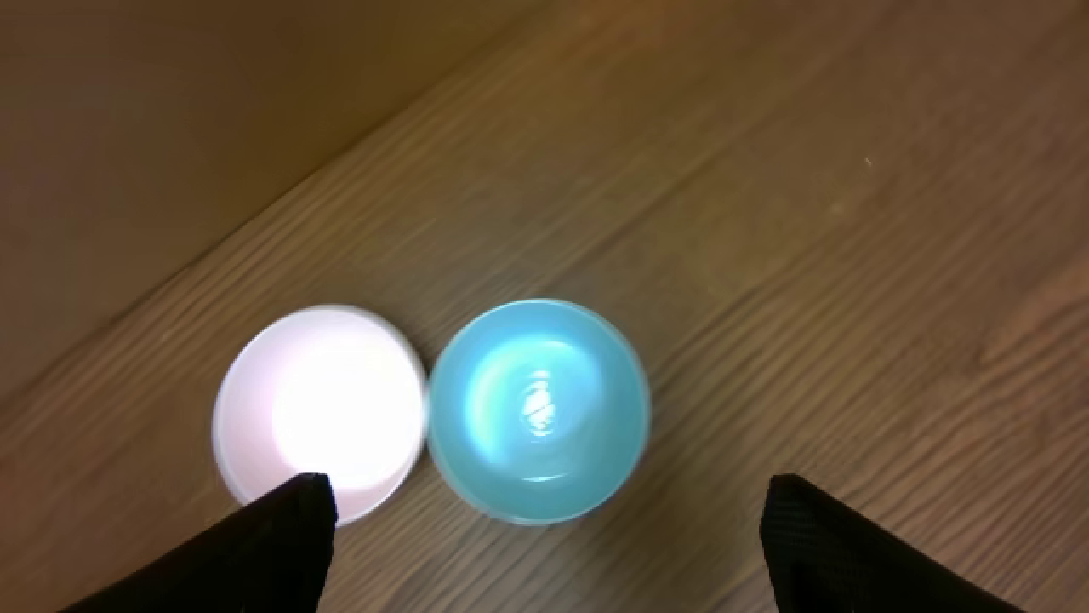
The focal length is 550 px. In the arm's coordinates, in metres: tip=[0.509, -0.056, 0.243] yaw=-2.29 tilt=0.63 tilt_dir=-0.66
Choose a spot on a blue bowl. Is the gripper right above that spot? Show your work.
Blue bowl: at (538, 380)
Where the gripper would land: (556, 443)
Gap right in the image ~ -0.012 m
Gap up in the image ~ 0.038 m
Image right, in the arm's axes = (cos(yaw), sin(yaw)) = (cos(-2.29), sin(-2.29)) = (-0.659, -0.752)
Image up, in the arm's axes = (-sin(yaw), cos(yaw)) = (0.752, -0.659)
Move = gap right * image right + gap up * image up = -0.012 * (-0.659, -0.752) + 0.038 * (0.752, -0.659) = (0.036, -0.016) m
Target = tip + move = (0.509, -0.056) + (0.036, -0.016) = (0.545, -0.072) m
Distance to move = sqrt(0.036**2 + (-0.016)**2) = 0.039 m
Lined up (within 0.02 m)? 0.039 >= 0.02, so no
